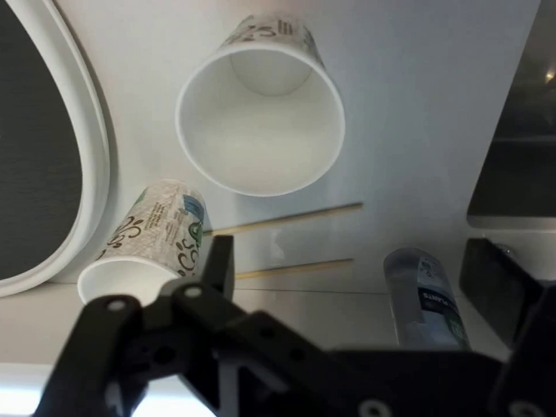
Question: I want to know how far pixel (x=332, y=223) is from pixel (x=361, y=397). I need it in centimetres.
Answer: 34.0 centimetres

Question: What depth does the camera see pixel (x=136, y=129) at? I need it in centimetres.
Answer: 35.1 centimetres

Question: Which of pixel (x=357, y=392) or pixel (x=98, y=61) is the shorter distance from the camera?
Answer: pixel (x=357, y=392)

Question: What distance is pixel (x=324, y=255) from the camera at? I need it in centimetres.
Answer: 43.6 centimetres

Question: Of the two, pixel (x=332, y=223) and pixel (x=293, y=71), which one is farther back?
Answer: pixel (x=332, y=223)

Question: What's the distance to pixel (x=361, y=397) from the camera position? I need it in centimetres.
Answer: 7.2 centimetres

